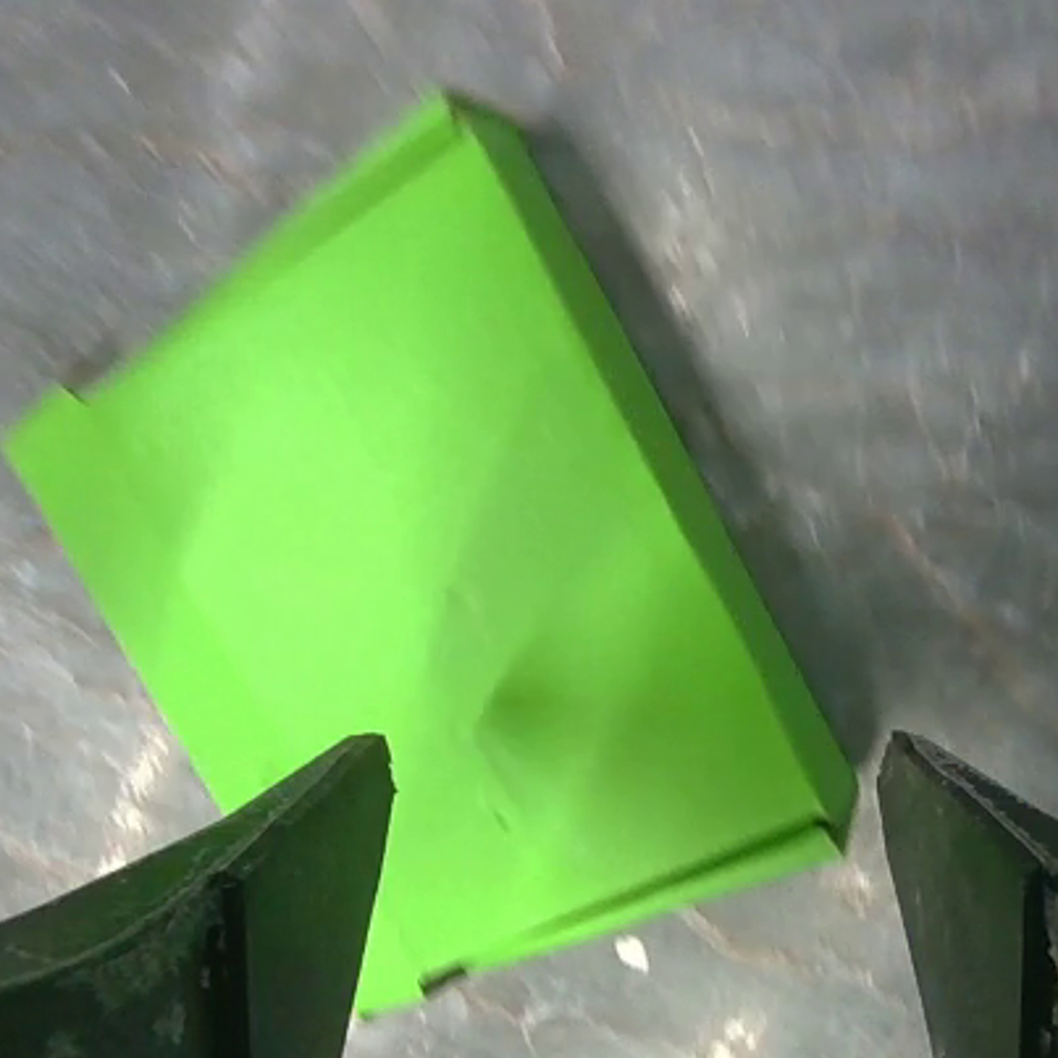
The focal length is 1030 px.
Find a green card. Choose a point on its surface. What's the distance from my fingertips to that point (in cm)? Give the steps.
Where the fingertips would meet: pixel (631, 757), depth ≈ 14.9 cm
Green card: pixel (392, 497), depth ≈ 16.3 cm
Forward = object depth - fingertip depth = 16.3 - 14.9 = 1.4 cm
Right of the fingertips ≈ -3.8 cm
Down from the fingertips ≈ -4.0 cm
Distance = √(forward² + right² + down²) = √(1.4² + (-3.8)² + (-4.0)²) = 5.7 cm
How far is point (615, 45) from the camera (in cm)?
16.3
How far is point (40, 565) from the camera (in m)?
0.239
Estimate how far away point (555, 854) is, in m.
0.171
